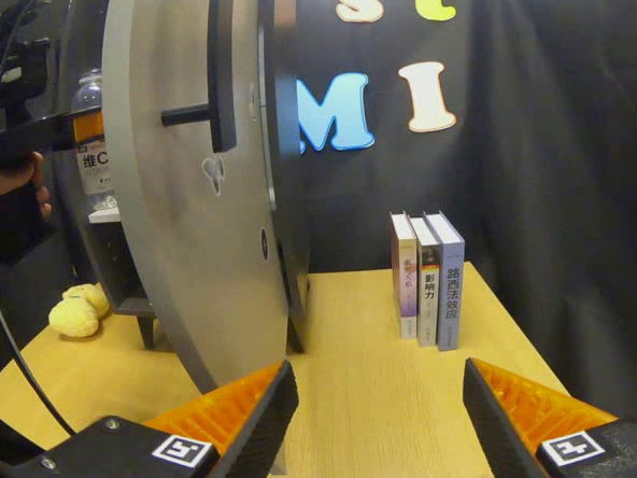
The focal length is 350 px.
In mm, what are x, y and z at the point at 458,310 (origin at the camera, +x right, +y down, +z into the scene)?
(211, 129, 487)

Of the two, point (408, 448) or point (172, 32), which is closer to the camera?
point (172, 32)

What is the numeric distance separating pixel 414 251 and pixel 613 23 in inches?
33.71

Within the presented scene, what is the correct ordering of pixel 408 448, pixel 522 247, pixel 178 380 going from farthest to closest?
pixel 522 247, pixel 178 380, pixel 408 448

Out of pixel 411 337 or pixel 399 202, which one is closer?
pixel 411 337

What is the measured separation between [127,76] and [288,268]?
1.404 ft

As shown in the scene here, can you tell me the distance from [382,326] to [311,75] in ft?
2.932

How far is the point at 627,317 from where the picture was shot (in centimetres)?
57.0

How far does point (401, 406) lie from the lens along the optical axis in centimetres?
43.4

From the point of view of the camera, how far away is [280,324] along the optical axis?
17.73 inches

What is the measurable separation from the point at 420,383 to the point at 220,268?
389 mm

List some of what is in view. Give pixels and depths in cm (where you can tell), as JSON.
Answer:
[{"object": "wooden table", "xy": [357, 387], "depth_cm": 48.7}, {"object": "open door", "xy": [186, 193], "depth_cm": 19.2}, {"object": "yellow plush toy", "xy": [79, 313]}, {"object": "bottle", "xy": [98, 176]}]

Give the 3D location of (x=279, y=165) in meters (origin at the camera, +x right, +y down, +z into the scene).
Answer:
(-0.056, -0.113, 0.462)

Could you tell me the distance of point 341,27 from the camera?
0.993 metres

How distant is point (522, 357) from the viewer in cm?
46.3

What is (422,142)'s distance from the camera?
101.7 centimetres

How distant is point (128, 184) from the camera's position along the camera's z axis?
0.452ft

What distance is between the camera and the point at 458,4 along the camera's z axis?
960mm
